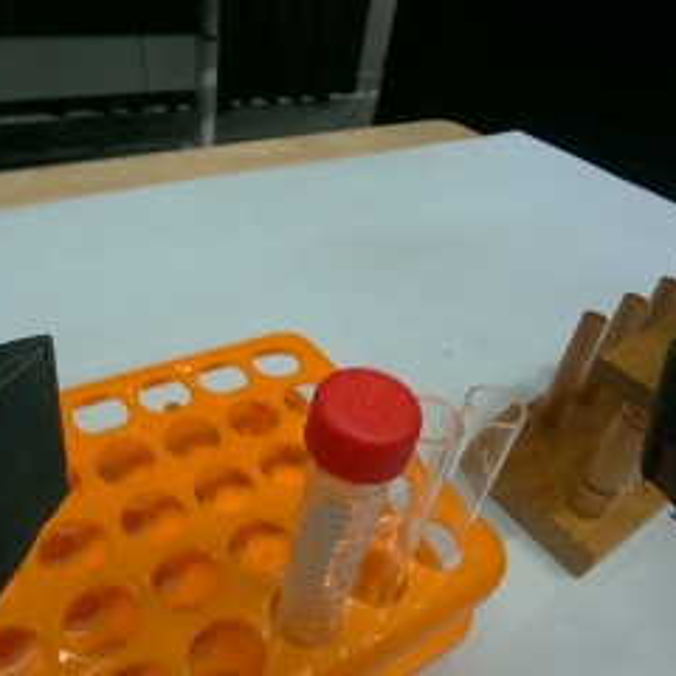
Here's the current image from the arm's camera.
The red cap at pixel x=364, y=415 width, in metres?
0.019
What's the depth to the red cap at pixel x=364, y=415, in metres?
0.110
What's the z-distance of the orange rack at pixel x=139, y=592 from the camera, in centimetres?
15.5
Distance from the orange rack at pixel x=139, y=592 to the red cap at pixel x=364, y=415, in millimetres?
86
